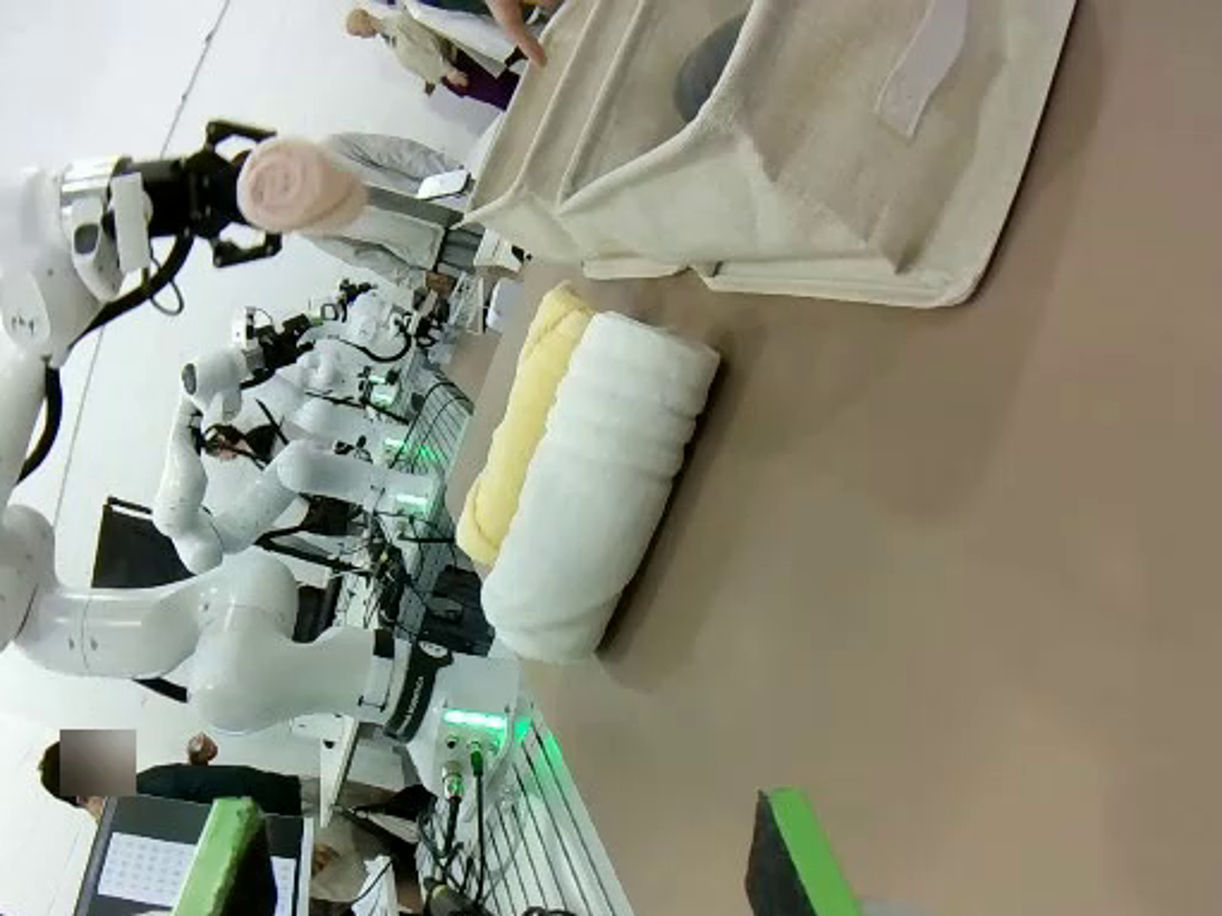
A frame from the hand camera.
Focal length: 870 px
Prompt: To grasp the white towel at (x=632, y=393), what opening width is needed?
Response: 82mm

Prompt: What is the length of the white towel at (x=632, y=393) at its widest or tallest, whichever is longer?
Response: 205mm

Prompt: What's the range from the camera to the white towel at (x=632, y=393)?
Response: 475mm

